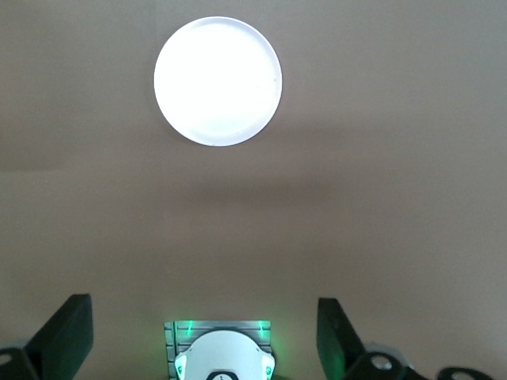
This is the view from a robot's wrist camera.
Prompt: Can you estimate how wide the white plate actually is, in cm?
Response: 18.6 cm

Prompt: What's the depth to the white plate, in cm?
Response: 56.7 cm

